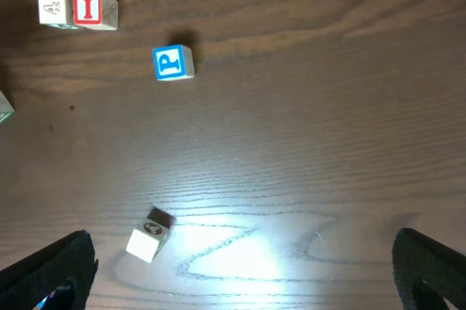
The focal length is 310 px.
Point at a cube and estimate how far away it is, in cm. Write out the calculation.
Location: (173, 57)
Edges: (171, 45), (176, 79)
Size in the image = √((176 - 171)² + (79 - 45)²) = 34 px
True size ≈ 3.1 cm
Depth = focal length · true size / size in the image = 310 · 3.1 / 34 = 28.3 cm
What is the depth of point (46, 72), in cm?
34.4
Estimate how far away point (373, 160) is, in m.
0.30
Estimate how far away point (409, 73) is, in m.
0.28
